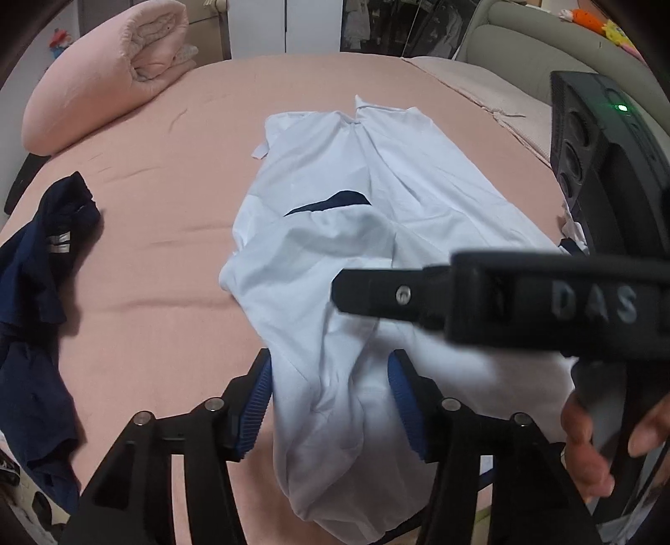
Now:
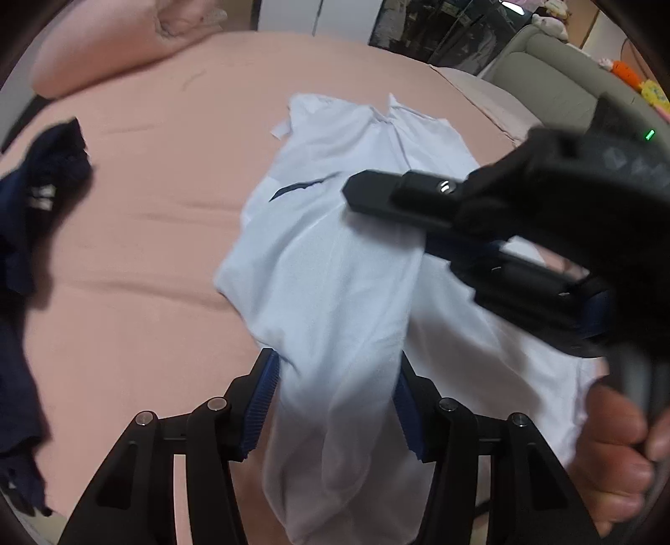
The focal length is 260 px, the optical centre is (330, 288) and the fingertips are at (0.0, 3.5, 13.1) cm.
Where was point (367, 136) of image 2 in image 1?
[337, 139]
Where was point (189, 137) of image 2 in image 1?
[182, 172]
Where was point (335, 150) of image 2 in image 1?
[307, 158]
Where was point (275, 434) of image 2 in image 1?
[278, 424]
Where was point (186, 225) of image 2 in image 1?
[189, 246]
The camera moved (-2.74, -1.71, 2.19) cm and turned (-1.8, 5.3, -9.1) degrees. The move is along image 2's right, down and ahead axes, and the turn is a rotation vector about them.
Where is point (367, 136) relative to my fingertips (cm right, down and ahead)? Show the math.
Same point in image 1: (337, 139)
Lens distortion: large, but it has little effect on this depth
Corrected for the turn = (337, 139) rotated by (1.8, -5.3, 9.1) degrees = (337, 129)
Parallax in x = 337 - 367 = -30 px
Pixels from centre = 337 - 330 = 7 px
Depth = (focal length * move right - pixels from centre * move ahead) / parallax = (260 * (-2.74) - 7 * 2.19) / (-30) = (-712.4 - 15.33) / (-30) = -727.73 / (-30) = 24.3 cm
Right of the camera: about 4.0 cm
Down from the camera: about -16.5 cm
Offset = (right, down, depth) - fingertips = (4.0, -16.5, 24.3) - (0.0, 3.5, 13.1) = (4.0, -20.0, 11.2) cm
Would closing now pinch that exact spot? no
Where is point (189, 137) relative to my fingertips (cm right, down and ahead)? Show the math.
Same point in image 1: (182, 172)
Lens distortion: too large to triangulate
Depth by eye: about 21.7 cm
Right of the camera: about -15.4 cm
Down from the camera: about -16.5 cm
Offset = (right, down, depth) - fingertips = (-15.4, -16.5, 21.7) - (0.0, 3.5, 13.1) = (-15.4, -20.0, 8.6) cm
Would closing now pinch that exact spot? no
